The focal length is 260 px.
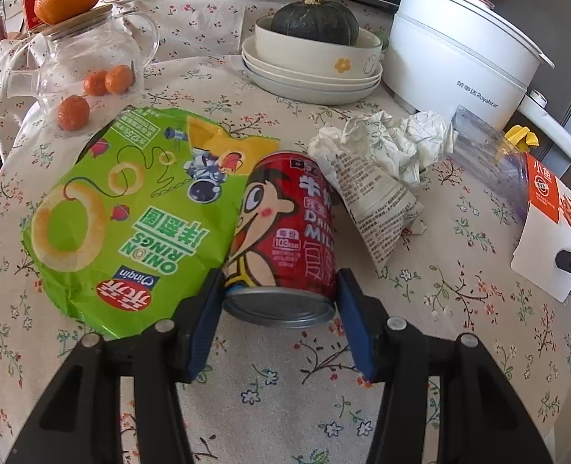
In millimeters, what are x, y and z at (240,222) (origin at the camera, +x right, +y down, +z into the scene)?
(-21, -4, 123)

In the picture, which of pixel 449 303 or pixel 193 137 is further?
pixel 193 137

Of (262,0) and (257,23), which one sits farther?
(262,0)

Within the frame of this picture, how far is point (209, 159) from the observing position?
188 mm

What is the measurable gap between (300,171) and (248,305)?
0.226 ft

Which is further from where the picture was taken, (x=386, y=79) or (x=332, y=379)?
(x=386, y=79)

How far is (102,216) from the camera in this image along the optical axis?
142 mm

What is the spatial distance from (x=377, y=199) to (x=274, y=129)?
5.21 inches

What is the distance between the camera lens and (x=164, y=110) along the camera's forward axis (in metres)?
0.191

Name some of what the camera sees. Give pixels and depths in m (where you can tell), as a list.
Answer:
- white Royalstar pot (459, 57): 0.189 m
- table (273, 400): 0.113 m
- glass teapot (78, 57)
- dark squash (315, 23): 0.198 m

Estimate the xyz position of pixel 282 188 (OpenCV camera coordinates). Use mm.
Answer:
(-1, -20, 120)

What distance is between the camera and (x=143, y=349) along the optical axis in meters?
0.064

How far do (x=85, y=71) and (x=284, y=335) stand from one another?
36.7 centimetres

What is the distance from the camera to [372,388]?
4.71 inches

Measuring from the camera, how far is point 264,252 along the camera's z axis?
103 millimetres

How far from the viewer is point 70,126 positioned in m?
0.191

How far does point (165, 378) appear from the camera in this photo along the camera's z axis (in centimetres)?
5.6
